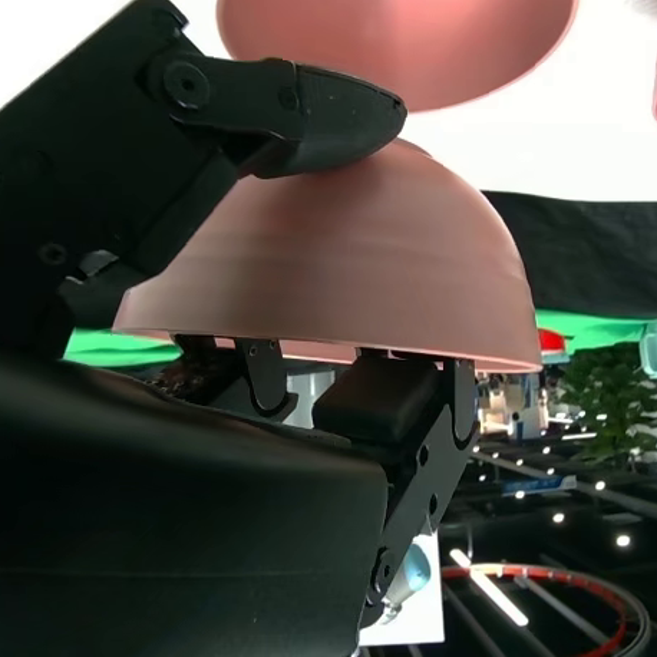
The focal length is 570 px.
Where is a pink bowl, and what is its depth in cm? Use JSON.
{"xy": [441, 36], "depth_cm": 24.0}
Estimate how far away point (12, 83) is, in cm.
30.7
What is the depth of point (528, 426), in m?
7.977
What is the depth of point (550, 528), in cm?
628.1
